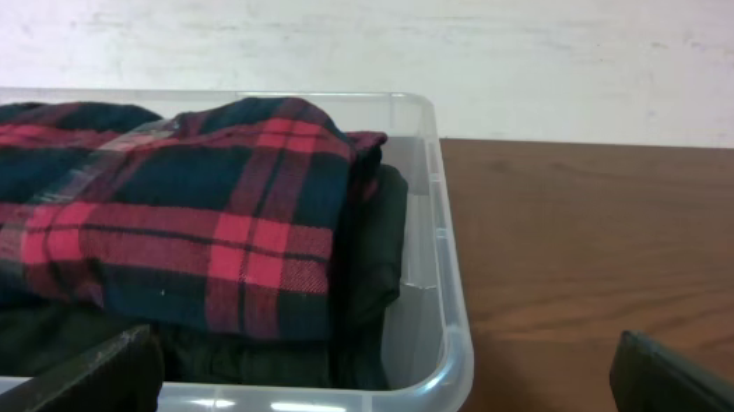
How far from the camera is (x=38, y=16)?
58.6cm

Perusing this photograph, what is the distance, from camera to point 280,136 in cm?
23.0

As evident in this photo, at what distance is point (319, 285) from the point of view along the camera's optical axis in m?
0.176

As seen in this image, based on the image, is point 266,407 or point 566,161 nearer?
point 266,407

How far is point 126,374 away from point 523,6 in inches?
21.05

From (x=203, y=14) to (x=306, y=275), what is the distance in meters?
0.489

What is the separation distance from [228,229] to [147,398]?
0.319ft

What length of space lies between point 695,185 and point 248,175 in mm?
515

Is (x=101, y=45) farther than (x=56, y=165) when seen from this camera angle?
Yes

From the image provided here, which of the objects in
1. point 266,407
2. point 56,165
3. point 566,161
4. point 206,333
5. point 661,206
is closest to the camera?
point 266,407

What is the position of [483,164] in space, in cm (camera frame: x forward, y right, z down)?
(56.1, 14.6, -5.3)

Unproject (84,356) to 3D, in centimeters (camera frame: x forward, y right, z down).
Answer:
(7.9, -4.8, 2.6)

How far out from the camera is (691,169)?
0.527m

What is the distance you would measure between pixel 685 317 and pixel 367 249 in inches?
10.83

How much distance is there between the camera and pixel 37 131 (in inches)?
10.05

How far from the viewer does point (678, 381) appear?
72 millimetres

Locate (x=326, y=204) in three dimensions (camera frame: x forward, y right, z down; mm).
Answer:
(194, -17, -1)

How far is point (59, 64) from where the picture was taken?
617 mm

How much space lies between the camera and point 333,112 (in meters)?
0.342

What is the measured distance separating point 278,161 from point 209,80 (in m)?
0.442

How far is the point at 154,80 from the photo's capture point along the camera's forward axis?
611mm

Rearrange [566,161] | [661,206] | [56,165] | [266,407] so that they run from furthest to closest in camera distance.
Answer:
[566,161] > [661,206] > [56,165] > [266,407]

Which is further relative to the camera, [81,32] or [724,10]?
[81,32]
